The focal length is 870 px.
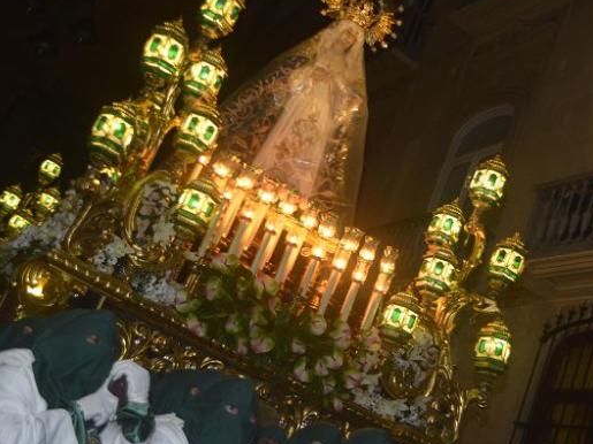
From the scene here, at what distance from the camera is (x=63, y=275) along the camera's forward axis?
559 cm

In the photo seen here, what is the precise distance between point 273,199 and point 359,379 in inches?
62.7

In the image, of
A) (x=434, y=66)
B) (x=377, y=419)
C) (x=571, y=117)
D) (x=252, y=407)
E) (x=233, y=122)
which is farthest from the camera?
(x=434, y=66)

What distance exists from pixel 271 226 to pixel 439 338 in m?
1.75

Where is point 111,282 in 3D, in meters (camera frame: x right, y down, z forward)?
(-1.22, 0.40, 5.71)

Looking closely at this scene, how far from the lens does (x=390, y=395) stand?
22.3ft

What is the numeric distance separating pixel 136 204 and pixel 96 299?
2.63ft

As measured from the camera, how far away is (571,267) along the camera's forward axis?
10.0 meters

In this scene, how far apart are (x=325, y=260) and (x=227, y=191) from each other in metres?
1.01

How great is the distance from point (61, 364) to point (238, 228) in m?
3.41

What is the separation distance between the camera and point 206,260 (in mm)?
6417

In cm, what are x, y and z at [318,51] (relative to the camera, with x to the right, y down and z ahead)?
(21, -164, 840)

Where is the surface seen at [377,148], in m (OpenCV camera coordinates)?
(1.70, -1.54, 18.30)

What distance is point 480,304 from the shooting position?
24.3ft

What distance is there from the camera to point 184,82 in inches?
263

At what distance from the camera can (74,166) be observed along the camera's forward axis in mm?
21166

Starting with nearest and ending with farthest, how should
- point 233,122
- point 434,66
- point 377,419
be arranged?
point 377,419
point 233,122
point 434,66

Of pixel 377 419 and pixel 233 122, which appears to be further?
pixel 233 122

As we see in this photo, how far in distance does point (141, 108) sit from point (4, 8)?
1206cm

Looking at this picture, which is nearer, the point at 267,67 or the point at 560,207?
the point at 267,67

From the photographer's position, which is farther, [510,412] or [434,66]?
[434,66]

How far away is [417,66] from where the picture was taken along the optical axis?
1823 cm

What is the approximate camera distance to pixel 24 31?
18126 mm
